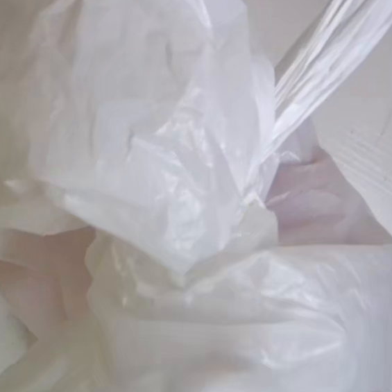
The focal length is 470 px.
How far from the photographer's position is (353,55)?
16.2 cm

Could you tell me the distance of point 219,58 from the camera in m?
0.129

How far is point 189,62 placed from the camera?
0.122 metres

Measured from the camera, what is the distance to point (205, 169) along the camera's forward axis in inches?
4.93

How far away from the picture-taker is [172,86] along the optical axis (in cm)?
11.9

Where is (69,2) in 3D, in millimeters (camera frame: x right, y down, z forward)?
(-35, -49, 120)

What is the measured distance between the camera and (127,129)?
114mm

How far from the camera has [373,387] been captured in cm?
16.6

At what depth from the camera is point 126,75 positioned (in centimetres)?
11.7

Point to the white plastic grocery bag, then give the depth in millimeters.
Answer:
(122, 104), 115 millimeters

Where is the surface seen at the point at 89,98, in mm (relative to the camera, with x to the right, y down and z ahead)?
(-28, -23, 114)
